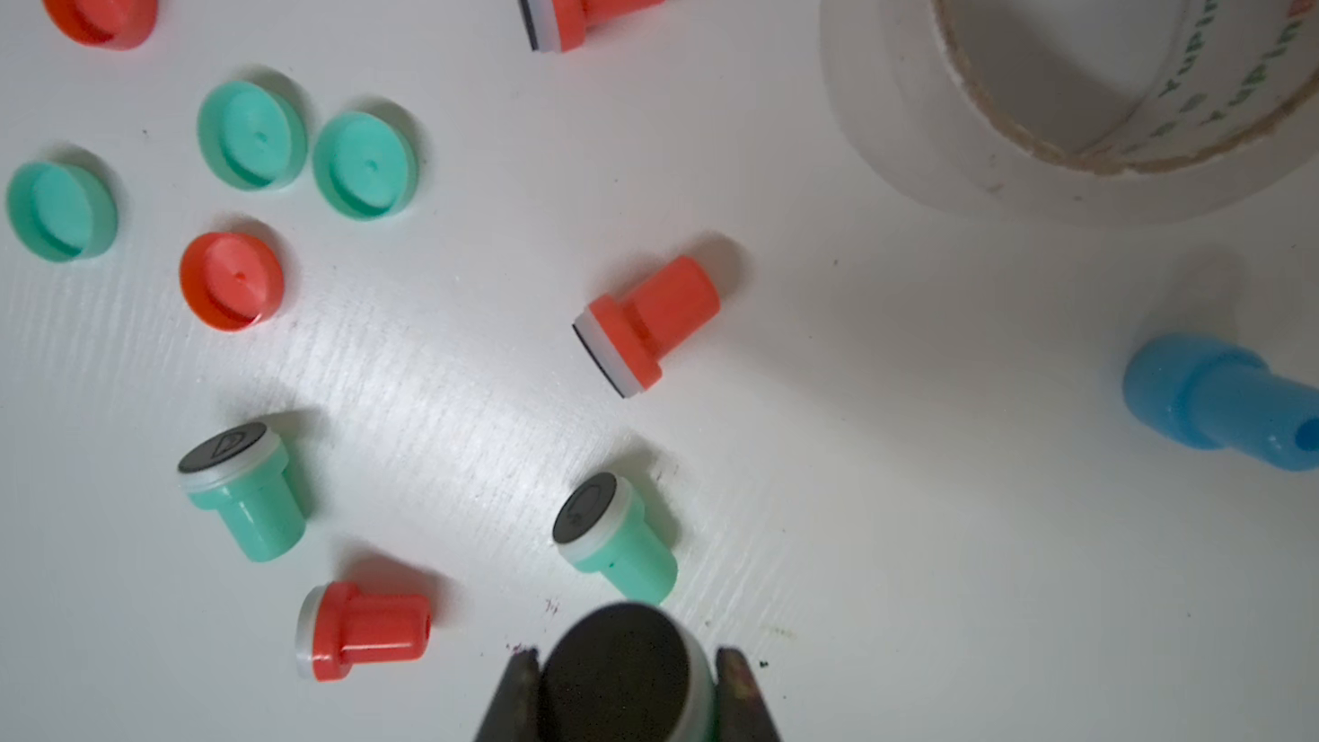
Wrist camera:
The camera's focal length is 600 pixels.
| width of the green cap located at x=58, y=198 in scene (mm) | 30 |
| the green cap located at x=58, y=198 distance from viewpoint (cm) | 17.3 |
